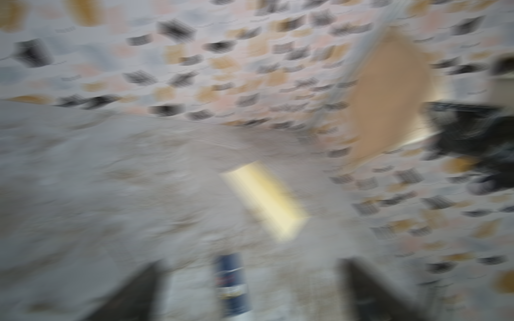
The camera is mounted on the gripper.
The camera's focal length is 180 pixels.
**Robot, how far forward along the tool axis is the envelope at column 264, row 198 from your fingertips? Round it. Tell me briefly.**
34 centimetres from the fingertips.

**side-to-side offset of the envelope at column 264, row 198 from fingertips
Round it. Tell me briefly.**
It's 4 centimetres to the right.

